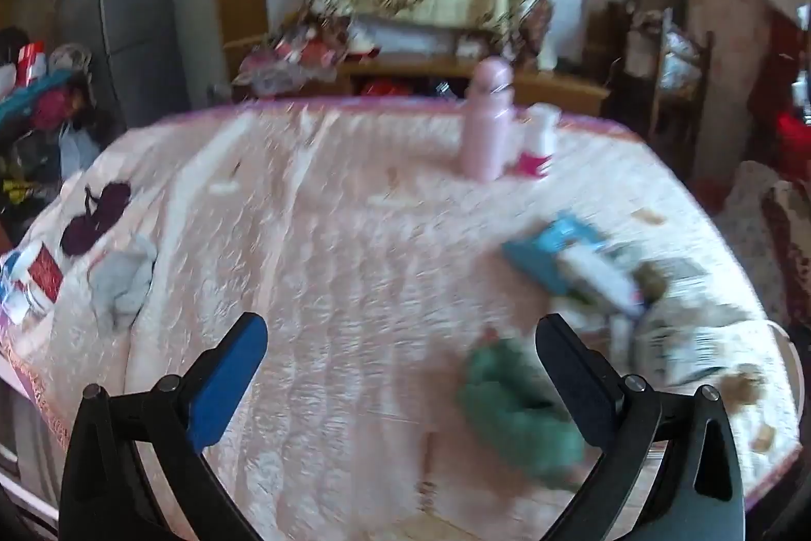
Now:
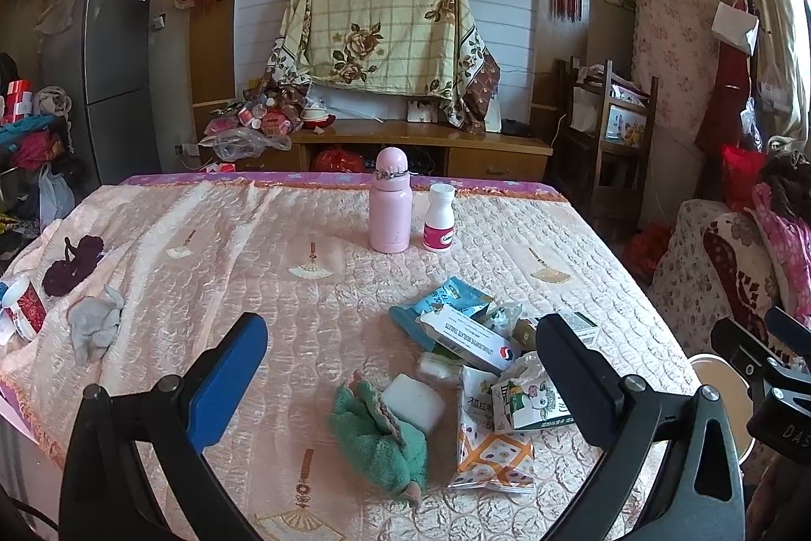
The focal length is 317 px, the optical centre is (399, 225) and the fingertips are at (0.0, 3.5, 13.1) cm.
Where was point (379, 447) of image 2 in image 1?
[538, 424]
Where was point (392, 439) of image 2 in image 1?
[553, 412]
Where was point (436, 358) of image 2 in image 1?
[568, 303]
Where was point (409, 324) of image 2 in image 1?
[534, 263]
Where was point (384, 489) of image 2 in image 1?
[542, 476]
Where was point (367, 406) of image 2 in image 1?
[512, 371]
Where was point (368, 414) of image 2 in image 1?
[516, 382]
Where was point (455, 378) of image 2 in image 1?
[596, 328]
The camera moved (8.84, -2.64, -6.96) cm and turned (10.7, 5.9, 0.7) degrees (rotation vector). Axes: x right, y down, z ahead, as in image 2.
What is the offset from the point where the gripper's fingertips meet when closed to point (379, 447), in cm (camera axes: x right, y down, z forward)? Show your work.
Match in image 1: (538, 424)
Lens distortion: too large to triangulate
Depth by eye ≈ 19.8 cm
Right of the camera ≈ -1.5 cm
Down from the camera ≈ 16.9 cm
From the fingertips = (right, down, depth) - fingertips = (-1.5, 16.9, 19.8) - (0.0, 3.5, 13.1) = (-1.5, 13.4, 6.7) cm
Would closing now pinch that exact spot? no
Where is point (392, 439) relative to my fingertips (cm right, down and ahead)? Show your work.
Match in image 1: (553, 412)
Lens distortion: too large to triangulate
Depth by eye ≈ 20.5 cm
Right of the camera ≈ -0.5 cm
Down from the camera ≈ 16.5 cm
From the fingertips = (right, down, depth) - fingertips = (-0.5, 16.5, 20.5) - (0.0, 3.5, 13.1) = (-0.5, 13.0, 7.4) cm
Would closing now pinch that exact spot? no
